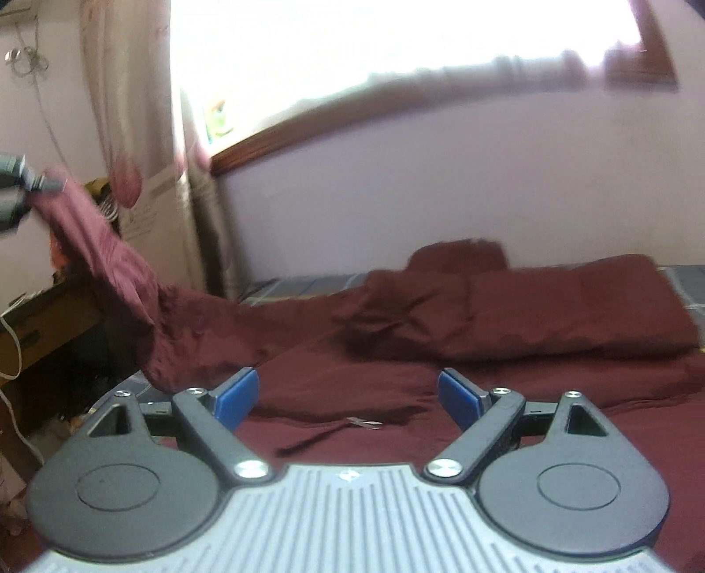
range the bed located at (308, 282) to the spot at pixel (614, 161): 27.5 inches
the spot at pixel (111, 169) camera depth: 26.4 inches
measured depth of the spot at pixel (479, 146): 20.6 inches
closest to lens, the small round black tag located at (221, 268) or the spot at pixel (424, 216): not in frame
